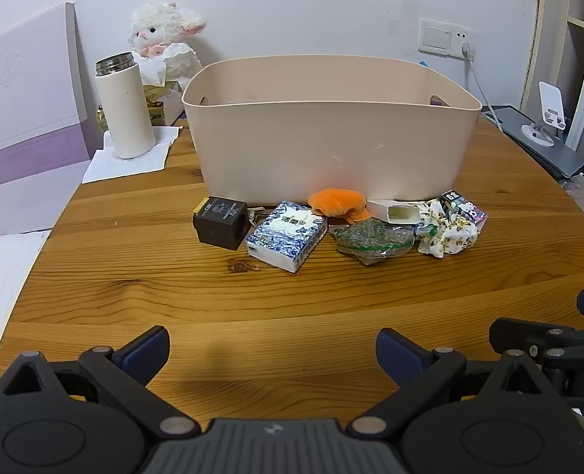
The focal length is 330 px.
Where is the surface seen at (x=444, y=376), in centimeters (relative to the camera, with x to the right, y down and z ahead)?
(4.3, 3.8, 7.8)

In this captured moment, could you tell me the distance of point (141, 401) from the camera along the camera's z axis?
0.06 m

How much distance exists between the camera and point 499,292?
251 mm

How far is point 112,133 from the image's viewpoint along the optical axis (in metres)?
0.41

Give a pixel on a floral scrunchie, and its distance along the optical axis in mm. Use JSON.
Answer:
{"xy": [446, 233], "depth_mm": 272}

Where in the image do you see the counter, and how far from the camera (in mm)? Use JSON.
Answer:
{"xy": [141, 298], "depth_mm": 251}

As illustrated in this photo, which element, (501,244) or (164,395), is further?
(501,244)

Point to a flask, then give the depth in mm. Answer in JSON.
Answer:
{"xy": [124, 106], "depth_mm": 380}

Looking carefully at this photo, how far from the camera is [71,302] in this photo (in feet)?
0.81

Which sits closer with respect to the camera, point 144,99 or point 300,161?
point 300,161

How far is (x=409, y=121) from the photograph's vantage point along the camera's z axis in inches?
10.23

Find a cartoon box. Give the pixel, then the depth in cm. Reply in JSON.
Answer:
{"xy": [464, 205], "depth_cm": 30.4}

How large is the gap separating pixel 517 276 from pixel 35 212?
985 mm

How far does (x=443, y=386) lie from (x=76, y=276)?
0.32m

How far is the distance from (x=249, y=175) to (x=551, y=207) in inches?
15.84

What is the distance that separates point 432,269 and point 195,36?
656 millimetres

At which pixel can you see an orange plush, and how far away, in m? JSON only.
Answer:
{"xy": [336, 202], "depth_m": 0.283}

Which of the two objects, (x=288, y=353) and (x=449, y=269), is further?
(x=449, y=269)

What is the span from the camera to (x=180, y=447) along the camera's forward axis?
49 millimetres

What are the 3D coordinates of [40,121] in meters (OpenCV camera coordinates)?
(-0.567, -0.274, 0.548)

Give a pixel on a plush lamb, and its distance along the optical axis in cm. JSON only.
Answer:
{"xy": [165, 31], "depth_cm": 49.2}

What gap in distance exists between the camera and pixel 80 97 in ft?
1.86

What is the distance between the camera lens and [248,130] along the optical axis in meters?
0.26
